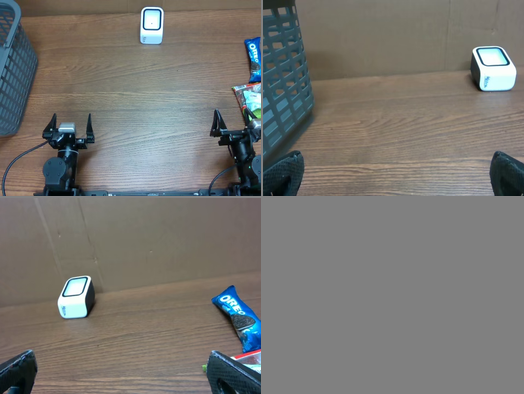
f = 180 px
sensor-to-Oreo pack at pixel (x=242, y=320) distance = 335 millimetres
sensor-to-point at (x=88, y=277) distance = 574 millimetres
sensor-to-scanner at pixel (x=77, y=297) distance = 513 millimetres
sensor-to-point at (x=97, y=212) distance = 566 millimetres
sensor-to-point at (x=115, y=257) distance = 627 millimetres
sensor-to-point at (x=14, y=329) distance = 530 millimetres
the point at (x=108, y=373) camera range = 323 millimetres
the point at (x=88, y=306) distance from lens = 537 millimetres
